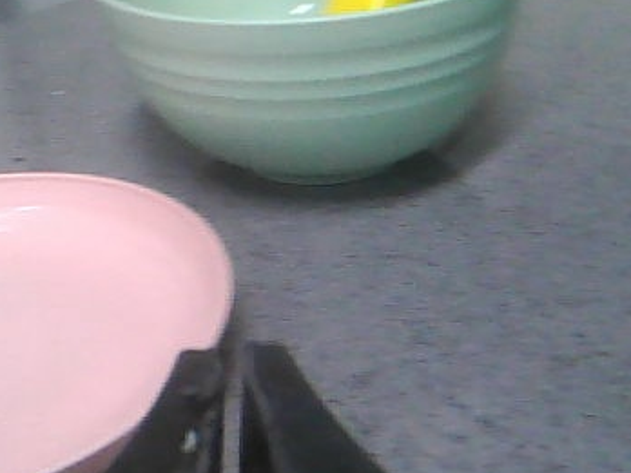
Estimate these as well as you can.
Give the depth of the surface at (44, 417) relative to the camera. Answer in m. approx. 0.283 meters
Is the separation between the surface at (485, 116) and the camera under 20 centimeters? no
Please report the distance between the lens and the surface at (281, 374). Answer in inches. approx. 4.1 inches
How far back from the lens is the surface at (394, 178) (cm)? approx. 42.7 centimeters
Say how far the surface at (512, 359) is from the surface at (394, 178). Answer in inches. approx. 5.4 inches
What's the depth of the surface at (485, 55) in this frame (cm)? approx. 37.1 centimeters
